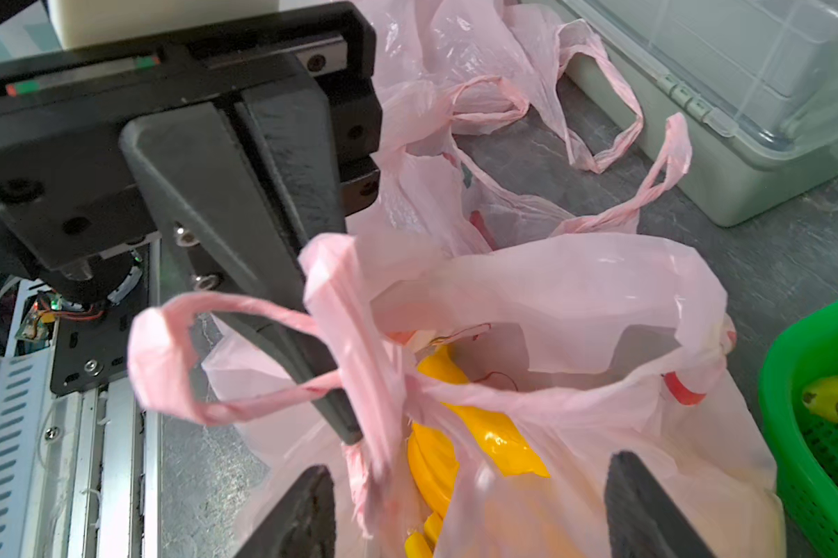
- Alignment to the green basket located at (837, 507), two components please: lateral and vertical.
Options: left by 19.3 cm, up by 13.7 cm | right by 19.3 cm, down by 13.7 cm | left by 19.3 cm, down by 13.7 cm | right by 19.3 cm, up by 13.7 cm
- right by 19.3 cm, down by 13.7 cm
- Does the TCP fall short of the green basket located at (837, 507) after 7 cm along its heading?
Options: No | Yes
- Yes
